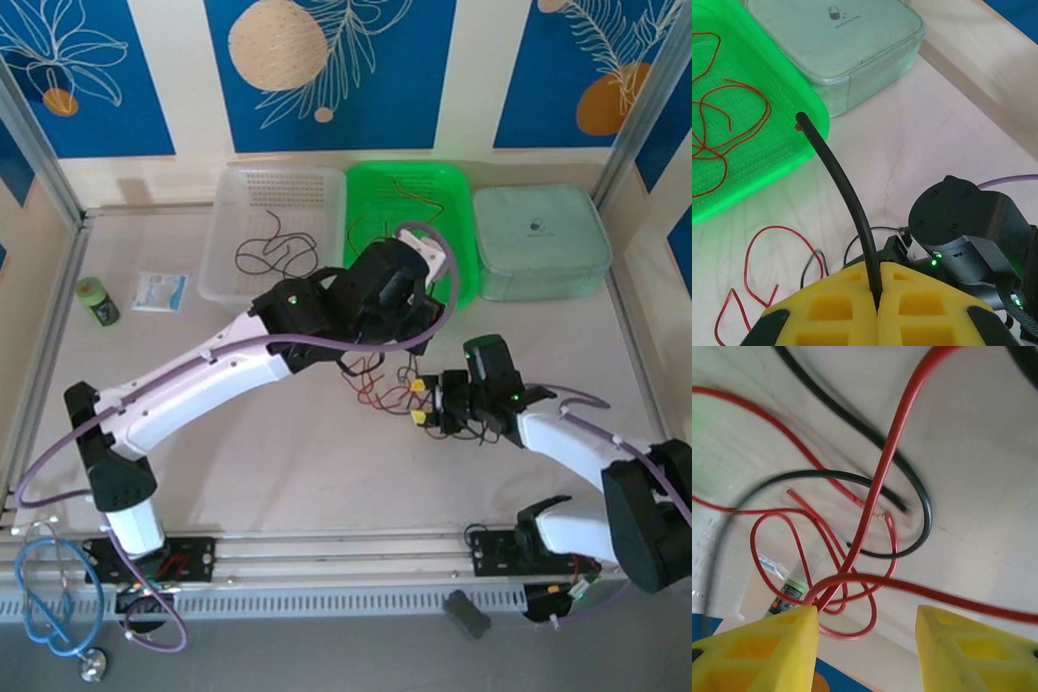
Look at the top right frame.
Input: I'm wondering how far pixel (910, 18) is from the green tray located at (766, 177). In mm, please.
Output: 379
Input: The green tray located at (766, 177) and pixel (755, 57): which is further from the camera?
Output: pixel (755, 57)
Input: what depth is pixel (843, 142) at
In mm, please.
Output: 476
